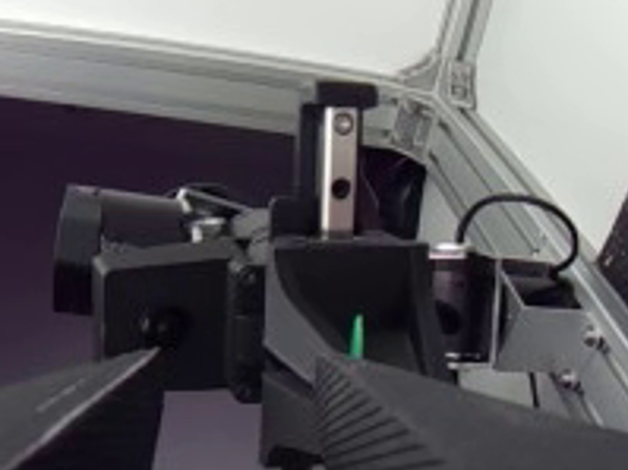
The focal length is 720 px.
Input: I want to know how far the surface at (332, 11) is from the camera. Give it in millimeters. No need to be exact.
Output: 785mm
Input: Is the surface at (89, 89) at a shallower depth than the surface at (572, 29)? Reply YES or NO.
Output: NO
Input: Judging by depth only, is the surface at (263, 276) nearer to the viewer than the surface at (601, 80)? Reply YES or NO.
Output: YES
Input: So how far away from us is the surface at (42, 89) in this picture, in millimeters? No need to be exact.
Output: 736mm
Input: distance camera the surface at (519, 23)
Give it in millimeters. No need to be exact.
Output: 694mm
